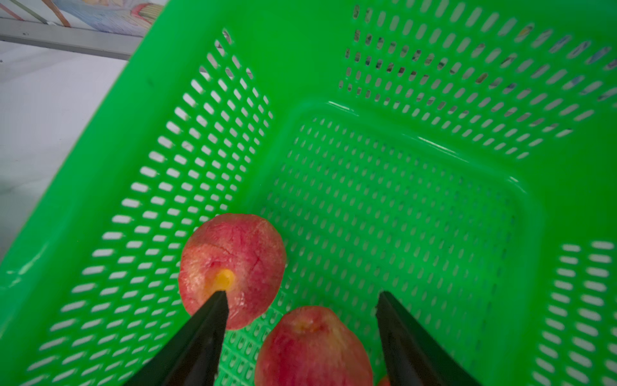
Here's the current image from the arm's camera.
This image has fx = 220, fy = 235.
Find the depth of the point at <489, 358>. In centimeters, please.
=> It's about 13.4 cm away.
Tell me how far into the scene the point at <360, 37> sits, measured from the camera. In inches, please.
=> 4.9 in or so.
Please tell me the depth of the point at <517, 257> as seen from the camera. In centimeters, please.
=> Maybe 14.5 cm.
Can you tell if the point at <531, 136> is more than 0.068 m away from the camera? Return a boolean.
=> true
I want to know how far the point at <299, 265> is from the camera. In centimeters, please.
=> Close to 15.4 cm.
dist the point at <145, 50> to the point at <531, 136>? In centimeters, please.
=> Roughly 20.7 cm.
